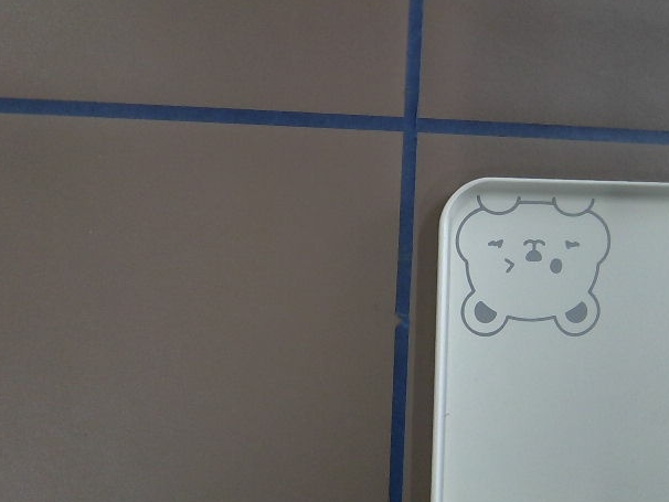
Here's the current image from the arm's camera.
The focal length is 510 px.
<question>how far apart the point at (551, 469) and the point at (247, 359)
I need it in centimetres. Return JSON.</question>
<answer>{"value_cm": 23.3}</answer>
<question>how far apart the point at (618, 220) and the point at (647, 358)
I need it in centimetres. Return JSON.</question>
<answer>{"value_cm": 10.4}</answer>
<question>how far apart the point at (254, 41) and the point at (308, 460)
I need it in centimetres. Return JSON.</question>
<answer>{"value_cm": 29.1}</answer>
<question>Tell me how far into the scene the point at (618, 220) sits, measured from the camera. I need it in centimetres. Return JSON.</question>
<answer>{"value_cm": 37.0}</answer>
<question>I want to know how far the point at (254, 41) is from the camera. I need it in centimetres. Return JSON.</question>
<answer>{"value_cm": 34.5}</answer>
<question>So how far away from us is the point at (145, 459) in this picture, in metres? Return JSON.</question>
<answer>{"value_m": 0.350}</answer>
